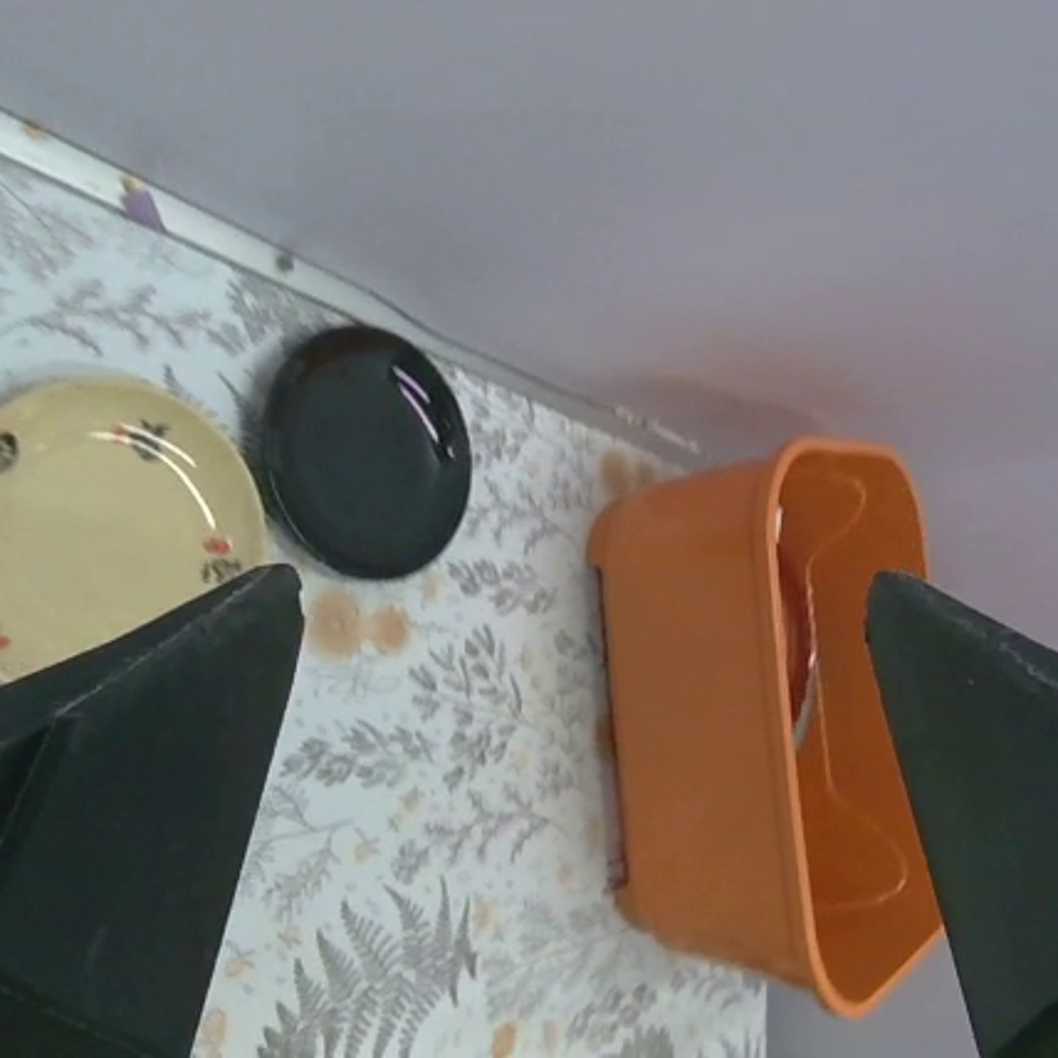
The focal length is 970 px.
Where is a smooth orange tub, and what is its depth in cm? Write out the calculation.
Position in the image: (772, 849)
Opposite edges: (749, 462), (794, 982)
Span in the image = √((794 − 749)² + (982 − 462)²) = 522 px
Real span ≈ 32.7 cm
Depth = focal length × real span / span in the image = 970 × 32.7 / 522 = 60.8 cm
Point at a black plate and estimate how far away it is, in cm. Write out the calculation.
Position in the image: (367, 458)
Opposite edges: (364, 327), (364, 577)
Span in the image = 577 − 327 = 250 px
Real span ≈ 14.5 cm
Depth = focal length × real span / span in the image = 970 × 14.5 / 250 = 56.3 cm
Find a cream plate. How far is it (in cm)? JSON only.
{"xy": [97, 503], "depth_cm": 44.6}
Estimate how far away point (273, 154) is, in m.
0.473
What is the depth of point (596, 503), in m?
0.749
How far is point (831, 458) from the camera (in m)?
0.725
